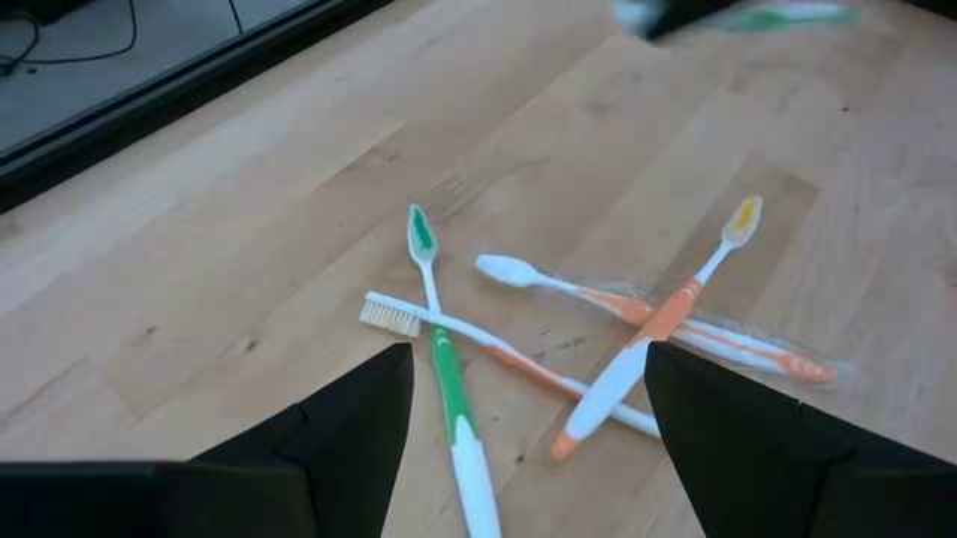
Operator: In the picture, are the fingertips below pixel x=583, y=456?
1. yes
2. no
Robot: 2
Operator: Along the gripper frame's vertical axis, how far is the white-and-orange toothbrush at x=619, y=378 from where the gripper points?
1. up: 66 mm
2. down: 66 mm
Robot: 2
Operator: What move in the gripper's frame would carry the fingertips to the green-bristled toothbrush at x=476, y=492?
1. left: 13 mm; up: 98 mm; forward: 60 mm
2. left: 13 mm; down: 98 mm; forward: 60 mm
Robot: 2
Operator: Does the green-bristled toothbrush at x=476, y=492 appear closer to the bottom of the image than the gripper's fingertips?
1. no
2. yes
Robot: 2
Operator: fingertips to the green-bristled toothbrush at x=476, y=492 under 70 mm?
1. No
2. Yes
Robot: 1
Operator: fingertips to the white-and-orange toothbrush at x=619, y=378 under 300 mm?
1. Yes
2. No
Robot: 1
